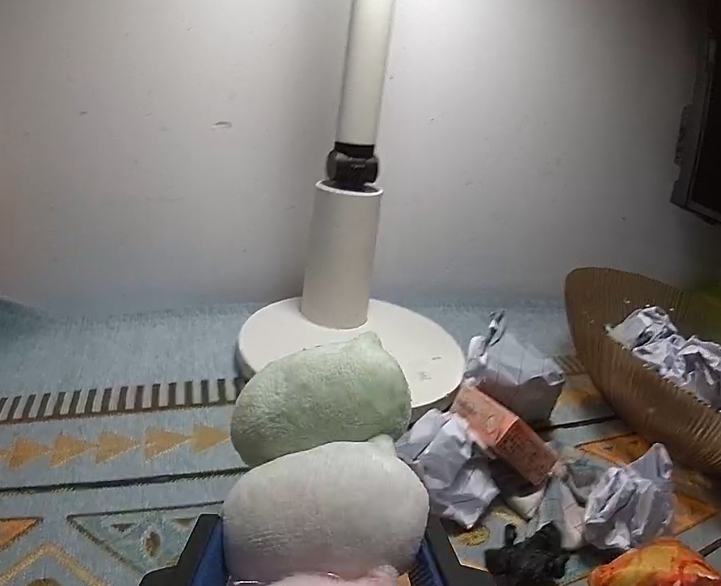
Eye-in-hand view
Euclidean distance the plush skewer located at <321, 579> to point <322, 202> (cm):
27.1
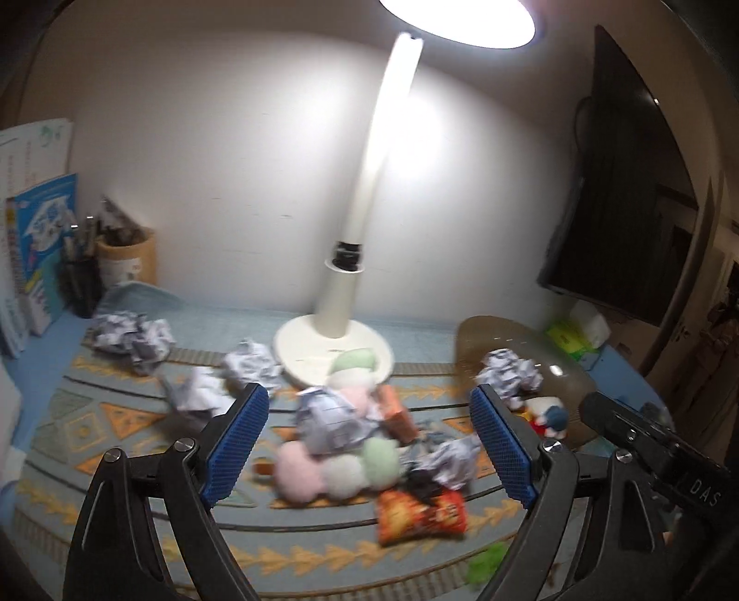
Euclidean distance the pen cup located at <127, 264> to the orange snack bag located at <419, 511> (cm):
41.7
